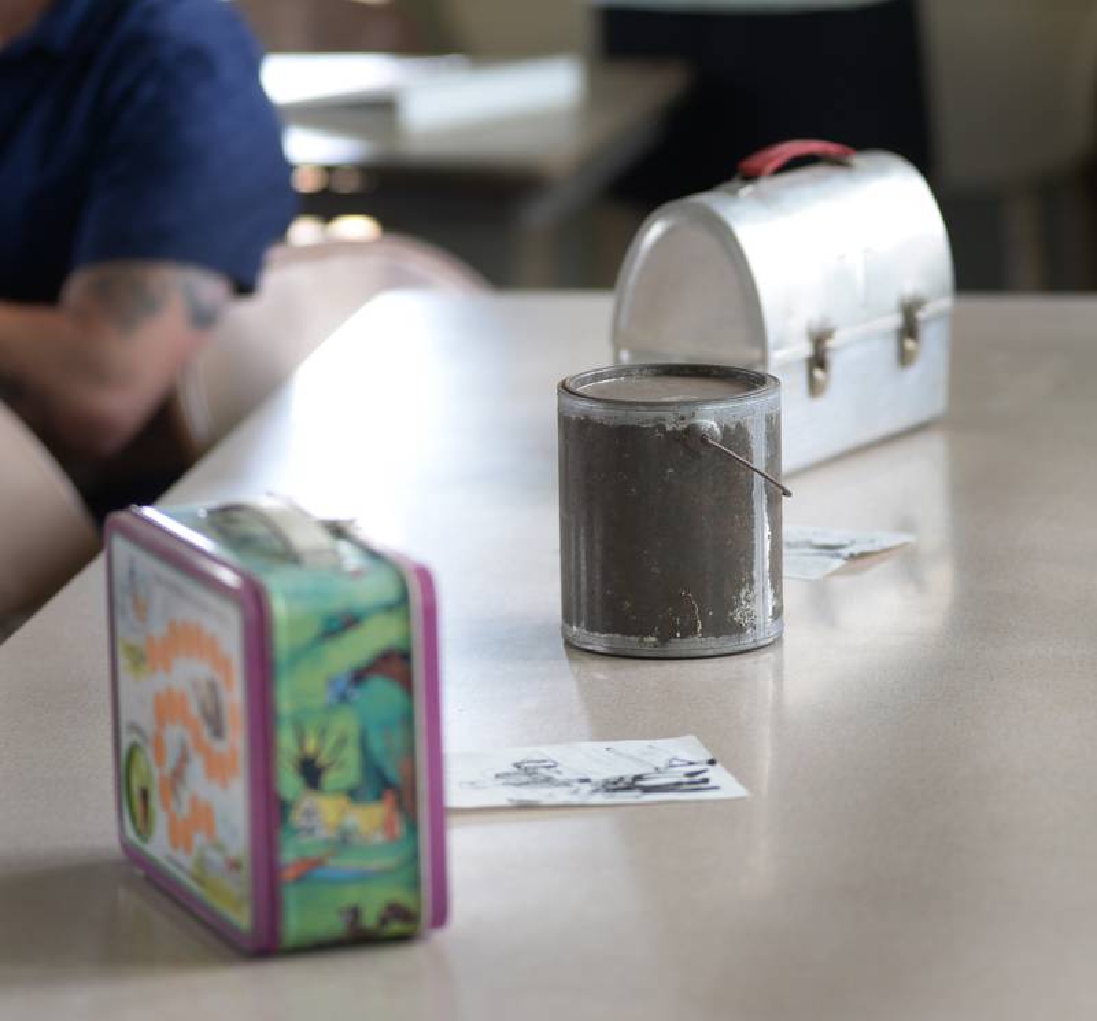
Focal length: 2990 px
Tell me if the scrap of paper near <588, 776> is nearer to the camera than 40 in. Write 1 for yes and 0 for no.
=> 0
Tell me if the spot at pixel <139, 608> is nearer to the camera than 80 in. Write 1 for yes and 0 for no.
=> 1
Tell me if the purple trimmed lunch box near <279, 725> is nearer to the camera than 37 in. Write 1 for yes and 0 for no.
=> 0
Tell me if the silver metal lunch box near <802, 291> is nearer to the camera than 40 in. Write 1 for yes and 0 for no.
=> 0
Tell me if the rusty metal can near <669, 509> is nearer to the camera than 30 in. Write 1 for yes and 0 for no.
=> 0
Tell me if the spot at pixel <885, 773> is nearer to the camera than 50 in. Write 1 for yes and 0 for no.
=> 0
